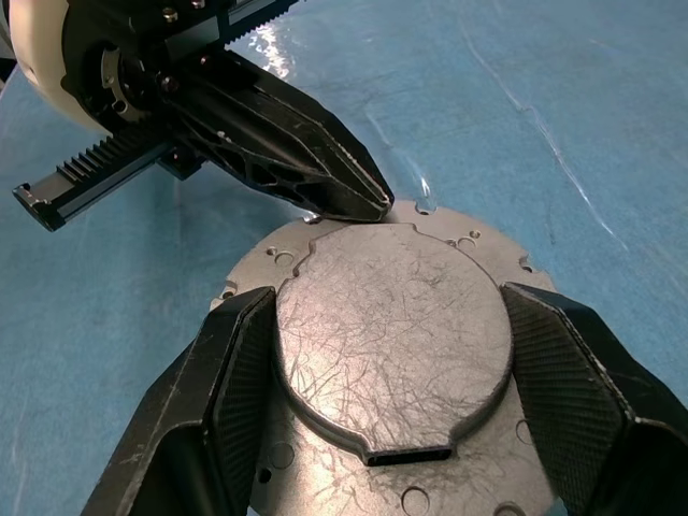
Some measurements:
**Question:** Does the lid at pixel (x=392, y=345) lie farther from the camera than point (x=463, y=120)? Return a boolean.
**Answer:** false

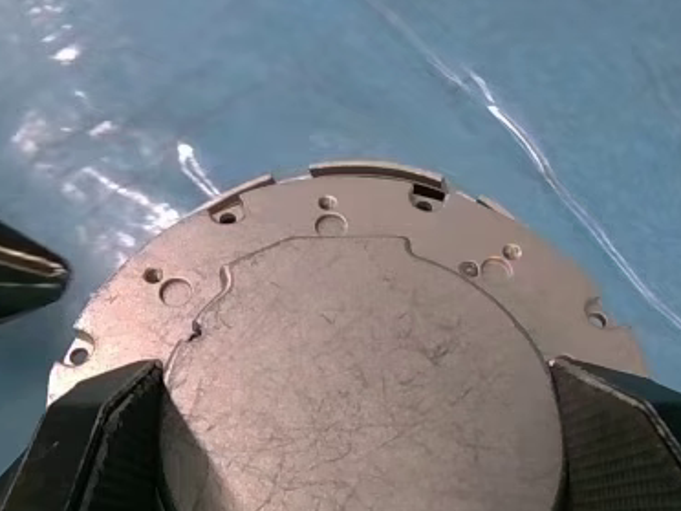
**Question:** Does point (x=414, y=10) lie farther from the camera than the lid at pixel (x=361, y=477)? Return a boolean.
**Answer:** true

